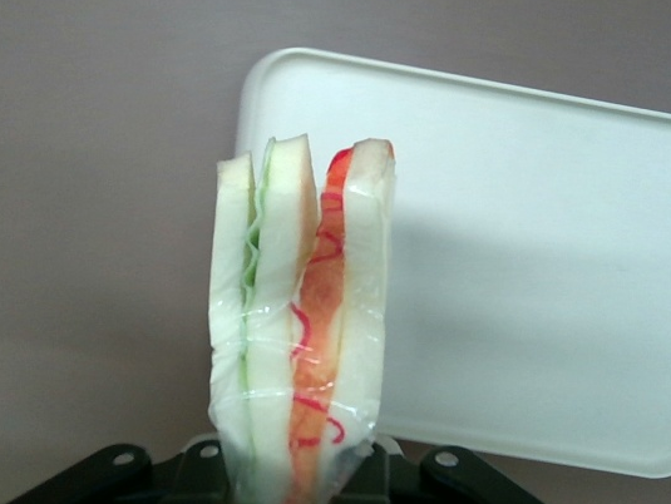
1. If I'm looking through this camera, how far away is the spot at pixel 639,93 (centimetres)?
31.7 cm
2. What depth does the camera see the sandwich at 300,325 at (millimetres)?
109 mm
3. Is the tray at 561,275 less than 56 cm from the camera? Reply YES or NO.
YES
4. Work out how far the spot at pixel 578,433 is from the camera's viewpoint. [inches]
14.7 in
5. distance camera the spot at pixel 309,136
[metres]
0.330 m
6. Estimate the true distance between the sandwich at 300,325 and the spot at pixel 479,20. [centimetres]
27.9 cm
